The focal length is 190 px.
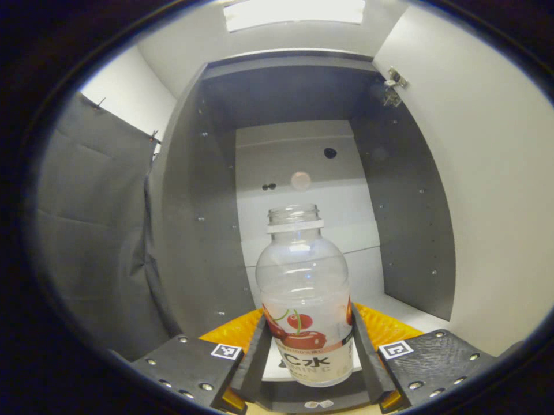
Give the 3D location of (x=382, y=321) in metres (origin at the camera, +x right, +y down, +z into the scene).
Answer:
(0.059, 0.078, 0.076)

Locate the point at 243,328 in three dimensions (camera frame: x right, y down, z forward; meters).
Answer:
(-0.025, 0.084, 0.091)

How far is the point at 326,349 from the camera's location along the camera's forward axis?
0.08m

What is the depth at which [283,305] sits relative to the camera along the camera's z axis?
87 mm

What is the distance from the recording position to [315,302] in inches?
3.36

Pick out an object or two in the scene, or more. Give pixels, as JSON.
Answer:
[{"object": "cabinet door", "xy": [501, 218]}, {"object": "white cabinet shelf", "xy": [398, 305]}, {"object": "open grey cabinet", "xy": [190, 230]}, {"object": "clear plastic juice bottle", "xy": [306, 300]}]

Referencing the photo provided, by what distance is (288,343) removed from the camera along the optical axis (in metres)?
0.08

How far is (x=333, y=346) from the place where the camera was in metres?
0.08

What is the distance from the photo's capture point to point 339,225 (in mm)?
391

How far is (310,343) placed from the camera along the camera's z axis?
0.260ft

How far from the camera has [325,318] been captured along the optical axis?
0.273ft
